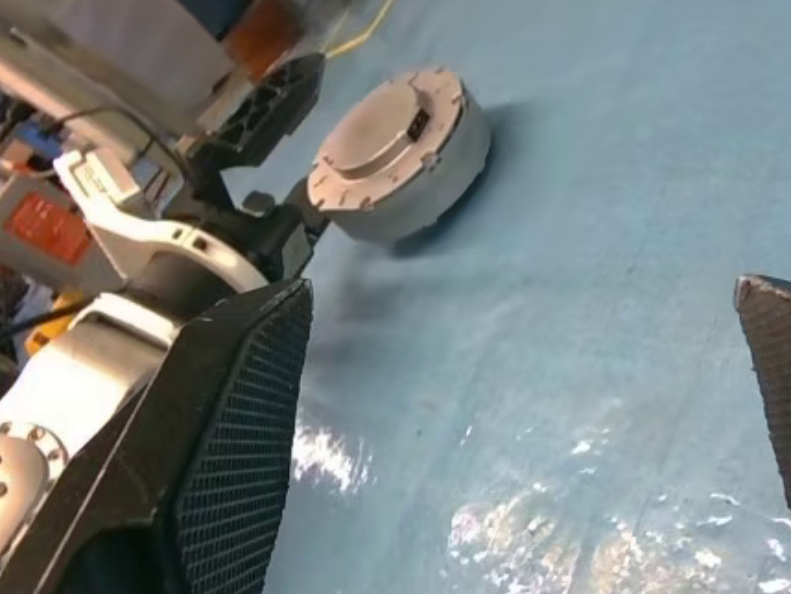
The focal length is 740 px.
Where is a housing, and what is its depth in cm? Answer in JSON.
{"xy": [401, 155], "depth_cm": 34.7}
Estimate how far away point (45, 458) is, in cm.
24.2
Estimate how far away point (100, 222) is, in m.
0.31
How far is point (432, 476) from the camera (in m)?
0.26
